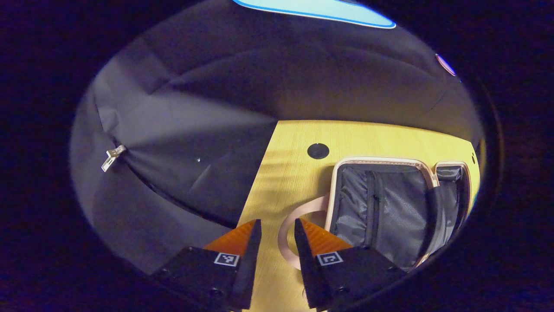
What's the range from the camera to the spot at (298, 63)? -> approx. 17.7 cm
Estimate depth: the spot at (349, 108). -> approx. 26.2 cm
Which is at a greater distance from the camera, the spot at (266, 114) or the spot at (319, 107)? -> the spot at (266, 114)
